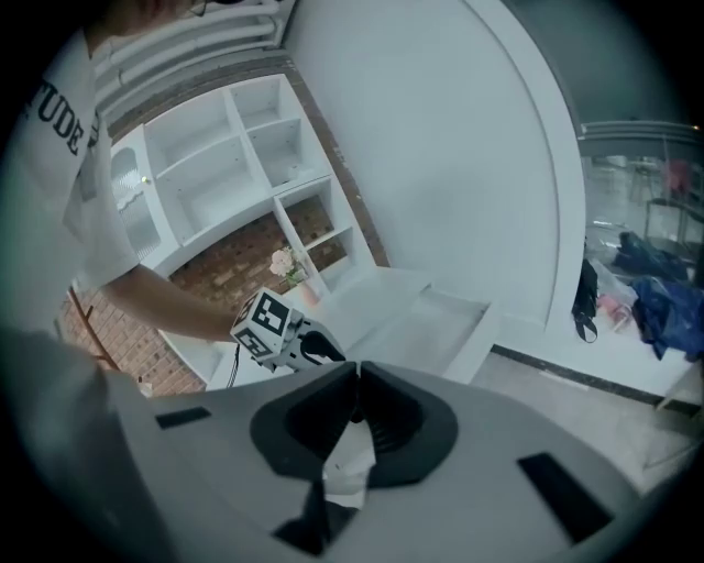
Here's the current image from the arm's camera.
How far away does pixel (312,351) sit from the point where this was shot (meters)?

0.322 m.

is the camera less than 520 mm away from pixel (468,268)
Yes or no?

No.

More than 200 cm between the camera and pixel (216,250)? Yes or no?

No.

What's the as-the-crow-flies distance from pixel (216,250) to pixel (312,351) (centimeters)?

82.8 cm.

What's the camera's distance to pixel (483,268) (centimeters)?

68.7 cm.

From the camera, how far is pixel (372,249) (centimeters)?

122.6 cm.

